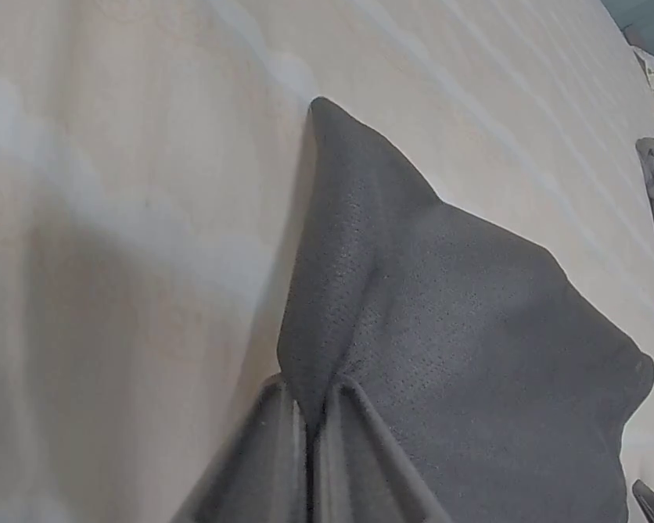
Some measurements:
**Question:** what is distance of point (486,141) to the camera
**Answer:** 21.6 centimetres

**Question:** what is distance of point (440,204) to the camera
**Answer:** 16.9 centimetres

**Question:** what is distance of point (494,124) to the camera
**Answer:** 22.7 centimetres

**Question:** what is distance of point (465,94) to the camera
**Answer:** 21.2 centimetres

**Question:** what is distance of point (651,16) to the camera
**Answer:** 117.4 centimetres

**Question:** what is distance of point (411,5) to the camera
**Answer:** 19.7 centimetres

